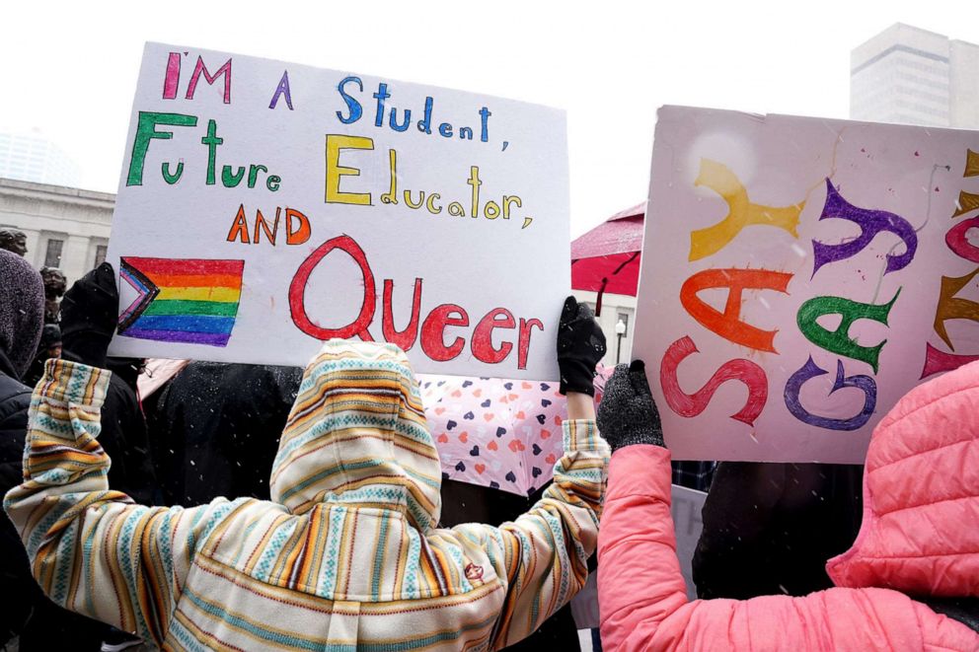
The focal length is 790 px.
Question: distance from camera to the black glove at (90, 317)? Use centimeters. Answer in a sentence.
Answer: The camera sees the black glove at (90, 317) at a depth of 125.5 centimeters.

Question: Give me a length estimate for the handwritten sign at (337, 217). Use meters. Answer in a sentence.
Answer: The physical length of the handwritten sign at (337, 217) comes to roughly 0.814 meters.

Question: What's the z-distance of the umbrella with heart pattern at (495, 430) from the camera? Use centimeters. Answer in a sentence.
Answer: Seen from the camera, the umbrella with heart pattern at (495, 430) lies at a depth of 214.6 centimeters.

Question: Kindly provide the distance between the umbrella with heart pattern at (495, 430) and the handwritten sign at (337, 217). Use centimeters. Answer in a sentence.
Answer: The straight-line distance between the umbrella with heart pattern at (495, 430) and the handwritten sign at (337, 217) is 90.8 centimeters.

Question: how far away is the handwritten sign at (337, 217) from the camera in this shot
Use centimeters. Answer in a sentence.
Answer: The handwritten sign at (337, 217) appears at a camera distance of 143.3 centimeters.

